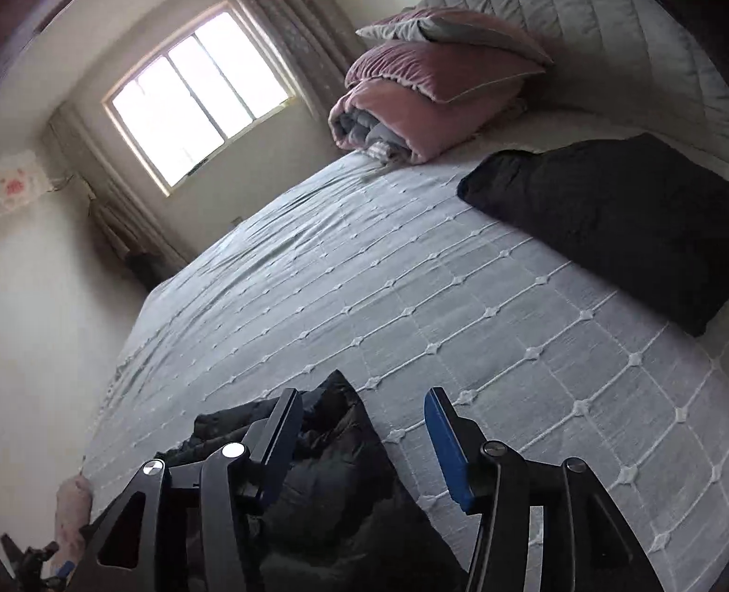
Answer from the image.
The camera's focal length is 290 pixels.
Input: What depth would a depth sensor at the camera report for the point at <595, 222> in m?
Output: 0.202 m
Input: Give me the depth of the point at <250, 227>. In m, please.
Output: 1.118 m
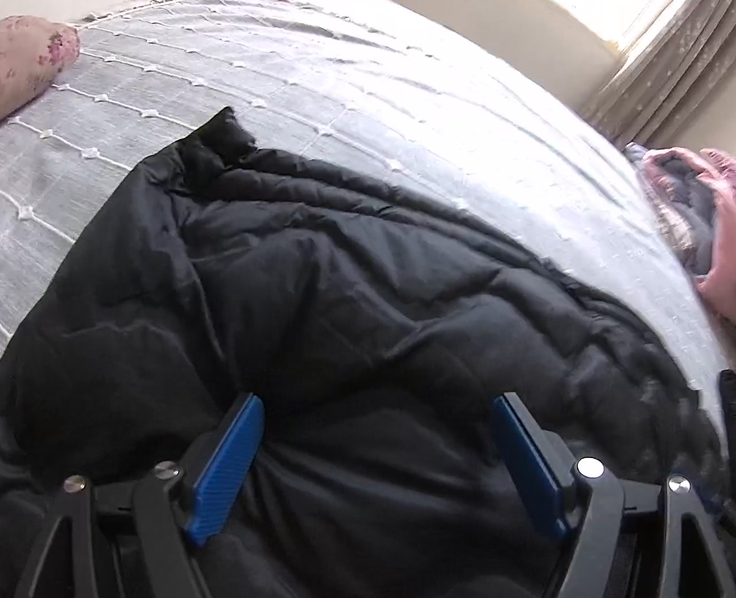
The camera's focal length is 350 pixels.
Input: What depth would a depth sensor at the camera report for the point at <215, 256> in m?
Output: 0.155 m
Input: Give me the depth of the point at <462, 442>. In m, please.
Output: 0.141 m
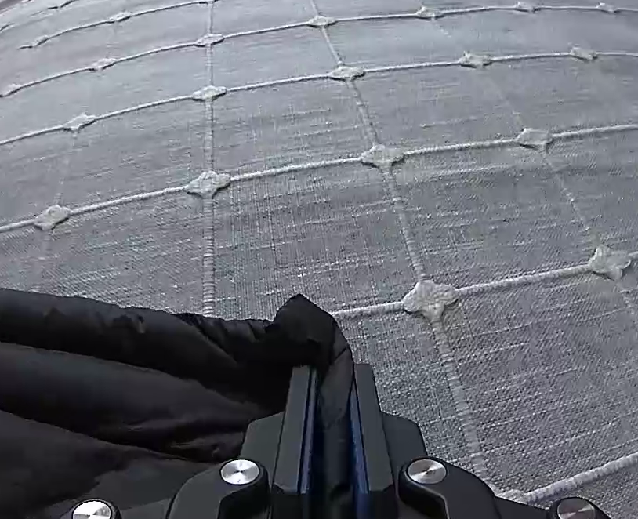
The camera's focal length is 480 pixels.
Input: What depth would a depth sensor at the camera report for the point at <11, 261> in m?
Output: 0.184 m
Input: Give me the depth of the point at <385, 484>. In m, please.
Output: 0.077 m
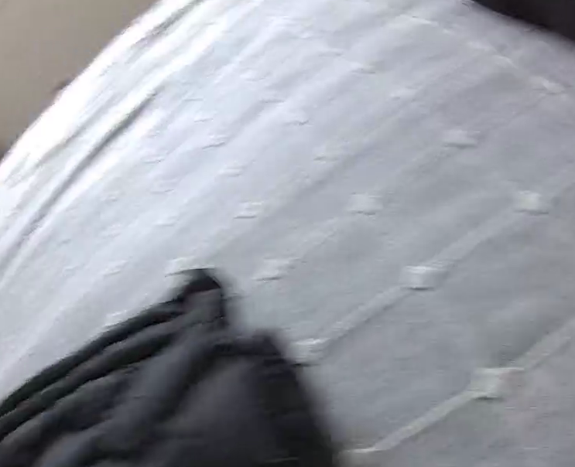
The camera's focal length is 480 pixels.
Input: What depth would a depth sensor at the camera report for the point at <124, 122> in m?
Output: 0.631 m
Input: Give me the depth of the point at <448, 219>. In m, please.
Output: 0.230 m
